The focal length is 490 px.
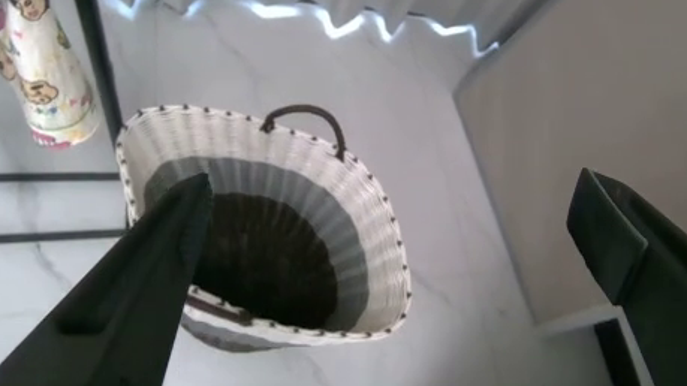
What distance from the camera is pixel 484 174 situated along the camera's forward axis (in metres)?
1.478

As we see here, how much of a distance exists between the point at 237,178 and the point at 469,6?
112.0 cm

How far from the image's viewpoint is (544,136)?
4.209 feet

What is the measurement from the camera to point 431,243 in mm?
1334

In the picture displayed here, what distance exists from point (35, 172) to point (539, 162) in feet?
4.074

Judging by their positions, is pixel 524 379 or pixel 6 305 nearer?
pixel 6 305

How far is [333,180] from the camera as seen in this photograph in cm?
89.7

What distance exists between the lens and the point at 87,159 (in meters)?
1.151

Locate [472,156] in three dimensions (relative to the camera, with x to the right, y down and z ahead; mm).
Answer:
(404, -115, 1513)

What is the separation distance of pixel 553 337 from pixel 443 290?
355mm

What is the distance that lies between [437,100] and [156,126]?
3.306ft

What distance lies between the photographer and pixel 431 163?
1.450 meters

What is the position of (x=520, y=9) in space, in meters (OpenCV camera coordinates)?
(0.604, -0.627, 1.639)

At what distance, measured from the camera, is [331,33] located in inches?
60.90

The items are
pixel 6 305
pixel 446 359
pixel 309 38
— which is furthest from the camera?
pixel 309 38

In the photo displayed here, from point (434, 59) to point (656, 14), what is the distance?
740 mm

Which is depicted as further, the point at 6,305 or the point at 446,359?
the point at 446,359

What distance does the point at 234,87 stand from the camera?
1355 mm

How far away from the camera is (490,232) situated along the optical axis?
141.0cm

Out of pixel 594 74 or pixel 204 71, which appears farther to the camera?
pixel 204 71

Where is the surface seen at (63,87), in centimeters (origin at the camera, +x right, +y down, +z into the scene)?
(-28.6, -10.8, 49.8)

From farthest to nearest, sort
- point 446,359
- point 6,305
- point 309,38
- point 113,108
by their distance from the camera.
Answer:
point 309,38, point 446,359, point 6,305, point 113,108

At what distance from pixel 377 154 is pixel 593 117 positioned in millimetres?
570
